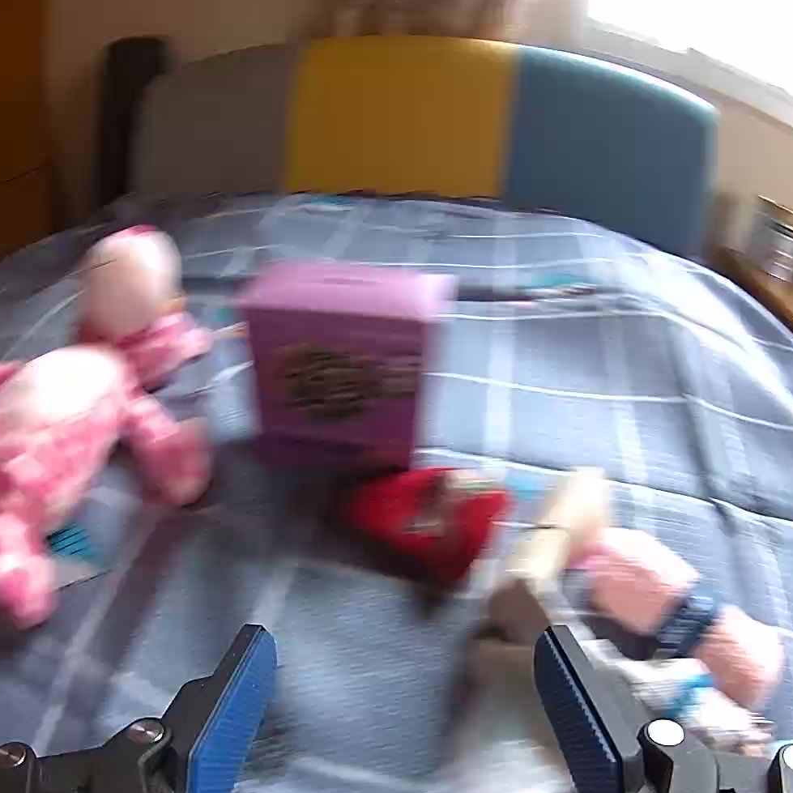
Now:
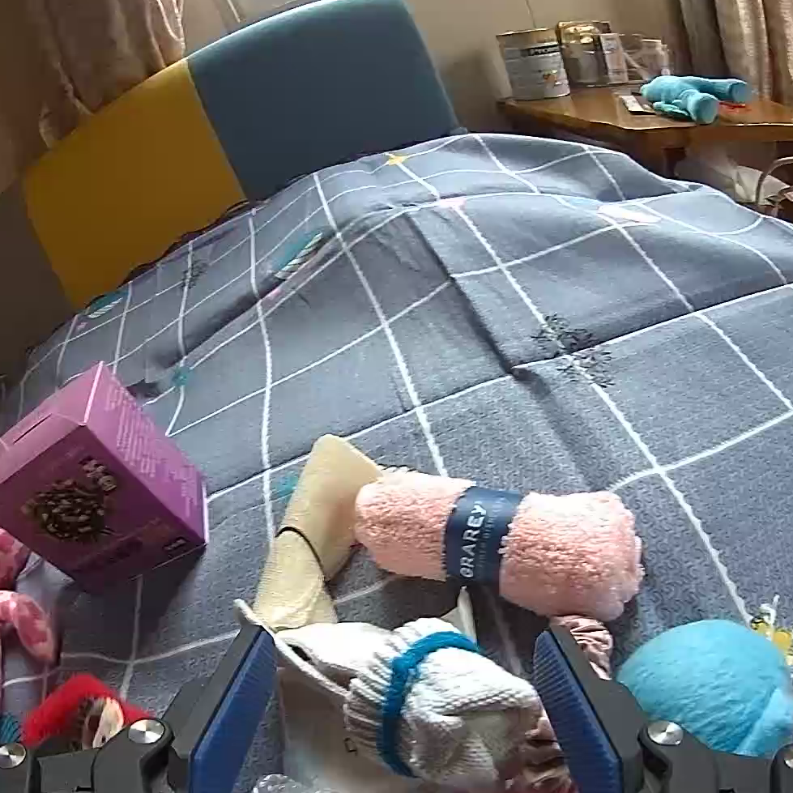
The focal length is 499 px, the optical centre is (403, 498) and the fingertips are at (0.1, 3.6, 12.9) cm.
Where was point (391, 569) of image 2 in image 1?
[610, 606]
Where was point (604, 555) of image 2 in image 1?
[765, 672]
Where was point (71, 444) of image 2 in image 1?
[397, 330]
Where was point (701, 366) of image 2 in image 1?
out of view
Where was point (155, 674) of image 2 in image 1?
[321, 582]
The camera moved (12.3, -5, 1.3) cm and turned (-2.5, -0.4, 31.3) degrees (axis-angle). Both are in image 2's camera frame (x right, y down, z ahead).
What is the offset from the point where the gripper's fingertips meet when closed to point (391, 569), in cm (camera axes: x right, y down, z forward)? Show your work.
In image 1: (610, 606)
Lens distortion: too large to triangulate
Depth: about 22.4 cm
Right of the camera = (x - centre x) * depth / focal length = (391 - 403) * 22.4 / 499 = -0.5 cm
Down from the camera = (y - centre y) * depth / focal length = (569 - 498) * 22.4 / 499 = 3.2 cm
From the fingertips = (right, down, depth) - fingertips = (-0.5, 3.2, 22.4) - (0.1, 3.6, 12.9) = (-0.6, -0.4, 9.5) cm
Between the fingers? no
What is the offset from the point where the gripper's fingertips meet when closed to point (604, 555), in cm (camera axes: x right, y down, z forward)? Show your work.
In image 1: (765, 672)
Lens distortion: too large to triangulate
Depth: about 17.6 cm
Right of the camera: about 7.6 cm
Down from the camera: about 2.1 cm
From the fingertips = (right, down, depth) - fingertips = (7.6, 2.1, 17.6) - (0.1, 3.6, 12.9) = (7.5, -1.5, 4.7) cm
Between the fingers? no
